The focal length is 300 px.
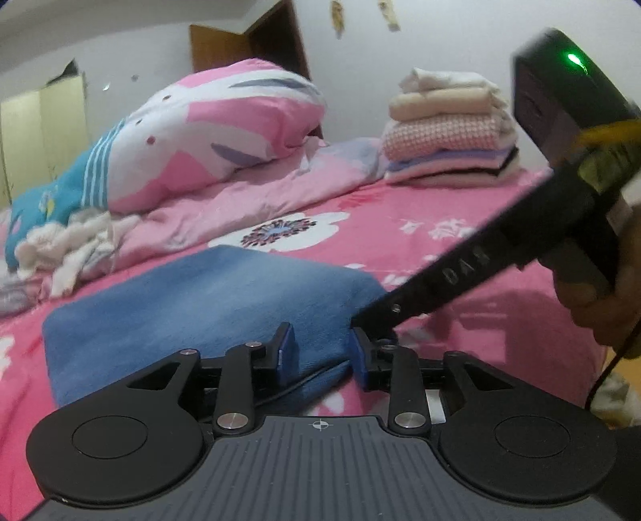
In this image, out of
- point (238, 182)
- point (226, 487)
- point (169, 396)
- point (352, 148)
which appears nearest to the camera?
point (226, 487)

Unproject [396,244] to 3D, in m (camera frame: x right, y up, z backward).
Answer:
(0.082, 0.021, -0.327)

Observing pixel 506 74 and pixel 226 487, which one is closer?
pixel 226 487

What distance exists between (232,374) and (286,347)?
39mm

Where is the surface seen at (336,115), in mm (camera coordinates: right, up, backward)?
(101, 1088, -2008)

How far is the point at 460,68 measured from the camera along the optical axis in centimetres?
121.5

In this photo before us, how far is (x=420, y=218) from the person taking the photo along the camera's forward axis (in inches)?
15.82

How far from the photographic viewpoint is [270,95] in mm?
671

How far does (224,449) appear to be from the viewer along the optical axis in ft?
0.155

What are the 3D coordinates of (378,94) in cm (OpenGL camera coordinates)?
(35.7, 108.3, -167.9)

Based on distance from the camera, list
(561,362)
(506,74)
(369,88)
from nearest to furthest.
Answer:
1. (561,362)
2. (506,74)
3. (369,88)

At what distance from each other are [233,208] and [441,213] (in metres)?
0.393

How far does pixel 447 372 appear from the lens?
0.283ft

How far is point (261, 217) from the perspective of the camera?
22.80 inches

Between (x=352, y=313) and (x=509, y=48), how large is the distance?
1.605 m

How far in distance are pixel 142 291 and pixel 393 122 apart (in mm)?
641

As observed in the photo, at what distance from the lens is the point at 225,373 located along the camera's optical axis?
0.084 meters

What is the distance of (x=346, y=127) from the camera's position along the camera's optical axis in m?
1.980

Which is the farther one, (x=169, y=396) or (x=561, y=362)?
(x=561, y=362)

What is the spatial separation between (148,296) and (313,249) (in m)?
0.222

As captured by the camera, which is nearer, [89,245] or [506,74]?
[89,245]

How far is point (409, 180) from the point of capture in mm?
686

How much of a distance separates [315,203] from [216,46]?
2.425 m
